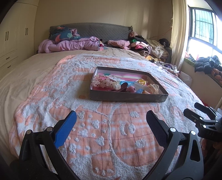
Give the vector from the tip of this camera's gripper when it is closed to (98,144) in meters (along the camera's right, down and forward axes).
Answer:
(-0.026, 0.087, 0.025)

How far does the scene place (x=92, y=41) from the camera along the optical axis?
3.779 feet

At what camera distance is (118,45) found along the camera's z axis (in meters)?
1.572

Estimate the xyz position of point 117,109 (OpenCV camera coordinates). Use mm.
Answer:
(21, 64, 248)

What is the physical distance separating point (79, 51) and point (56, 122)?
1.118 meters

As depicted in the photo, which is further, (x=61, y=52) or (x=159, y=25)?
(x=159, y=25)

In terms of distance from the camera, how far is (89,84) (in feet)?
1.139

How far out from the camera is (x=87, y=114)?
215 mm

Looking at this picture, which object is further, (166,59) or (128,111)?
(166,59)

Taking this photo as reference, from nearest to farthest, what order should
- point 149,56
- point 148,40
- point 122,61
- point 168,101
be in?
1. point 168,101
2. point 122,61
3. point 149,56
4. point 148,40

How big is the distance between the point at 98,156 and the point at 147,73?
0.471 m

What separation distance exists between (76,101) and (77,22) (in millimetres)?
2317

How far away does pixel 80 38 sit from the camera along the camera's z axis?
115.6 centimetres

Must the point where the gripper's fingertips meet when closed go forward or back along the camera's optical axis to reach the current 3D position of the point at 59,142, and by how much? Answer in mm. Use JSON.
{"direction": "back", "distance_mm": 74}

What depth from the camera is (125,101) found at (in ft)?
0.929

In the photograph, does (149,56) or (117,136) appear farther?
(149,56)

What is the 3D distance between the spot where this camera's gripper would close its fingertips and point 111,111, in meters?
0.113

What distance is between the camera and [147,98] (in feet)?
0.914

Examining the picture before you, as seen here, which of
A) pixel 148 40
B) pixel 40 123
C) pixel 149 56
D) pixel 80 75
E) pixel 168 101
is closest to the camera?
pixel 40 123

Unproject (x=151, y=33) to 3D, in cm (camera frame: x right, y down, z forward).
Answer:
(125.4, -167.7, 199.1)

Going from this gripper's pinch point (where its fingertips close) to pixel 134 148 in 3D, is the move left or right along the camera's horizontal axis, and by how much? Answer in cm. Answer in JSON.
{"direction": "right", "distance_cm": 5.4}

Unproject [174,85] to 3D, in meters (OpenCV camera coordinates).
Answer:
(0.416, -0.014, 0.448)

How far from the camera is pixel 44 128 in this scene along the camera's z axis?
148 mm

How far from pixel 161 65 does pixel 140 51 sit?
543 mm

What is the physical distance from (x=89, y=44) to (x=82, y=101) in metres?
1.180

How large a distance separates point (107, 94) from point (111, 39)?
6.397 ft

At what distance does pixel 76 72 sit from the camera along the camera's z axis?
442 millimetres
